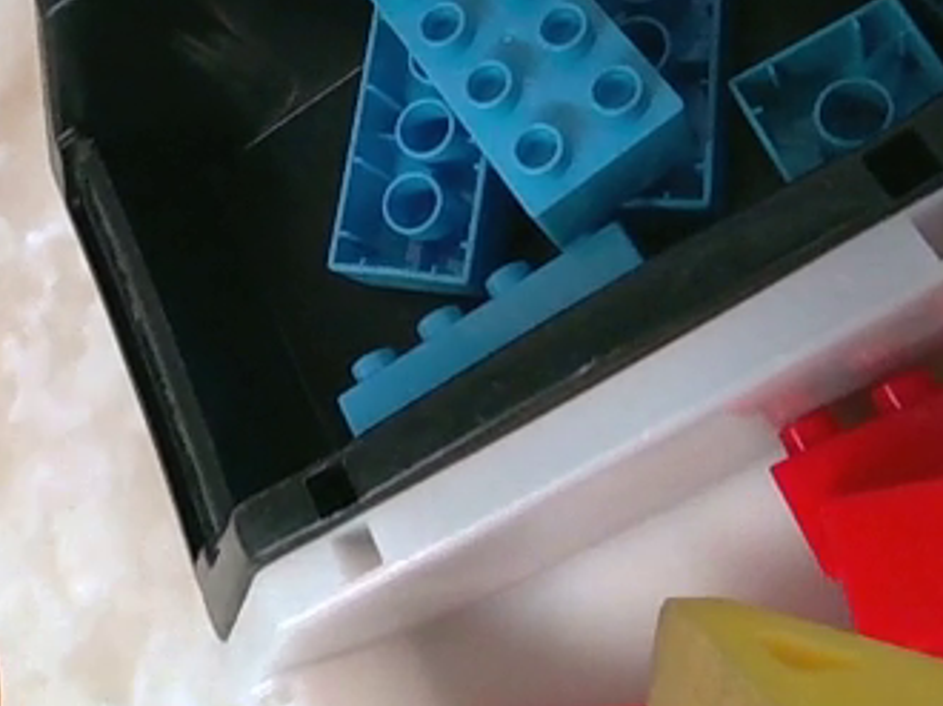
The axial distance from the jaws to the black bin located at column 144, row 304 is 13.4 cm.
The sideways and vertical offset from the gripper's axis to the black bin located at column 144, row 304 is 3.6 cm to the left and 4.3 cm down.
